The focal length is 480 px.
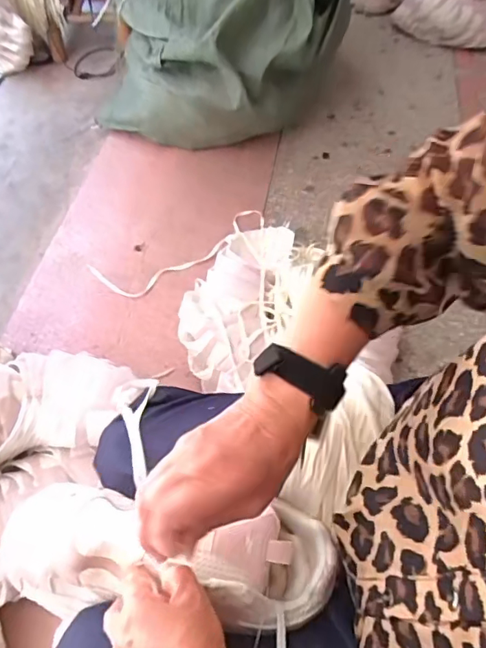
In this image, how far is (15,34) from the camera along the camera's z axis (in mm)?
1447

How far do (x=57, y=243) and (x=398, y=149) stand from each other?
0.989 m

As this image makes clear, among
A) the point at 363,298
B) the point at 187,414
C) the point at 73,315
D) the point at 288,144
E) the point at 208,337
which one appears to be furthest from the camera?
the point at 288,144

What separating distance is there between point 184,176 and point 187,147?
0.121 m

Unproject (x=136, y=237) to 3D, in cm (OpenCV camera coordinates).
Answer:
(-27.2, -22.1, 121.0)

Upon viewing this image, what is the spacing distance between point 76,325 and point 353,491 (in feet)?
2.682

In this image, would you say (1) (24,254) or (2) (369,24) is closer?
(1) (24,254)

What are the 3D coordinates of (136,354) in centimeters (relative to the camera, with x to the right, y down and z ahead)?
(-22.6, 6.2, 101.8)

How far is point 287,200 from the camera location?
1.269m

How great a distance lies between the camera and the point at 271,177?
1325 millimetres

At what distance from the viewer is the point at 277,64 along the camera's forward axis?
3.691 feet

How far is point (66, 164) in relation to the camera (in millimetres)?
1402

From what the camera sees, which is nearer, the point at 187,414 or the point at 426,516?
the point at 426,516

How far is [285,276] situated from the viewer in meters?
0.988

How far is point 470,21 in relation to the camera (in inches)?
66.34

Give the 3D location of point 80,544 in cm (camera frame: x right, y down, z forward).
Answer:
(-13.2, 17.7, 40.1)

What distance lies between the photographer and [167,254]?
119.1 cm

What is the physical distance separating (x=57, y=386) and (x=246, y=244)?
0.517m

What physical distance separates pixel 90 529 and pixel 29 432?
1.295 ft

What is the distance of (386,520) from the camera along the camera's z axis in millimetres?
350

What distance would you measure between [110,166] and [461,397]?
1.269m

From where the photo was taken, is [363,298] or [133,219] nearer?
[363,298]

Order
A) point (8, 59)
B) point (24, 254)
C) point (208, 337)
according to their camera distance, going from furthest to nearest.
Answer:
1. point (8, 59)
2. point (24, 254)
3. point (208, 337)
